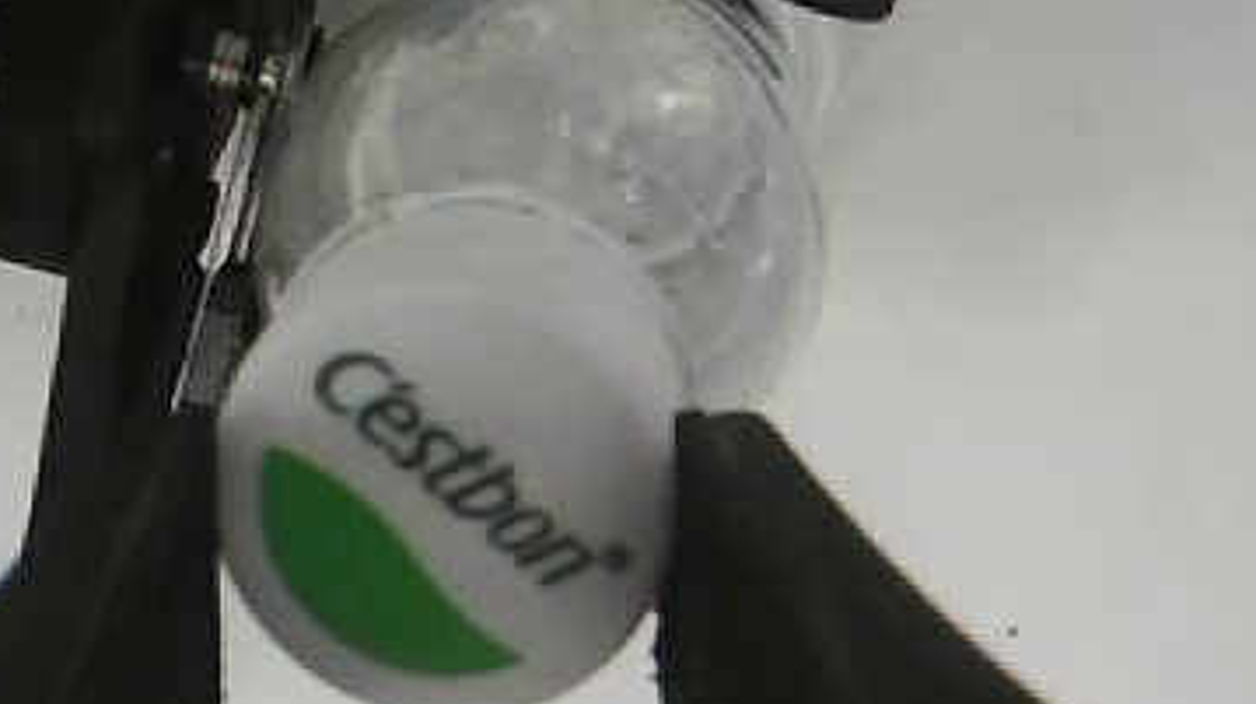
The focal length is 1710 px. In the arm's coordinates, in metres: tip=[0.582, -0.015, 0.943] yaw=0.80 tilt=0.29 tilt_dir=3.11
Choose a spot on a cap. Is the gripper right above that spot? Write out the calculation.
Cap: at (449, 499)
Going straight down, the gripper lands at: (449, 544)
Offset right in the image ≈ 0.002 m
Offset up in the image ≈ 0.007 m
Image right, in the arm's axes = (cos(yaw), sin(yaw)) = (cos(0.80), sin(0.80)) = (0.697, 0.717)
Image up, in the arm's axes = (-sin(yaw), cos(yaw)) = (-0.717, 0.697)
Move = offset right × image right + offset up × image up = 0.002 × (0.697, 0.717) + 0.007 × (-0.717, 0.697) = (-0.004, 0.006) m
Goal = tip + move = (0.582, -0.015) + (-0.004, 0.006) = (0.578, -0.009) m
Length of the move = √((-0.004)² + 0.006²) = 0.007 m
Lined up (within 0.02 m)? 0.007 < 0.02, so yes
